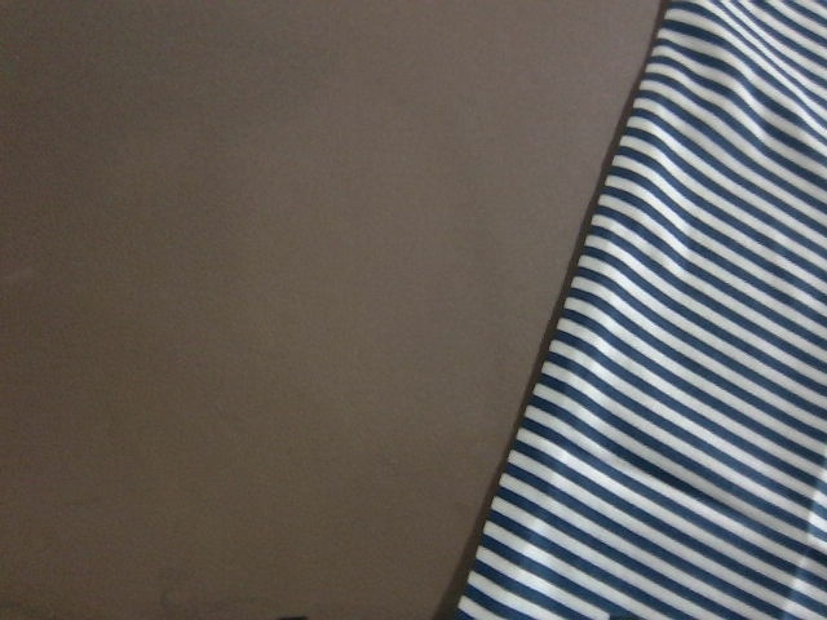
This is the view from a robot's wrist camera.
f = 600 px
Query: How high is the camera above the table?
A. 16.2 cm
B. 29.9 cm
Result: A. 16.2 cm
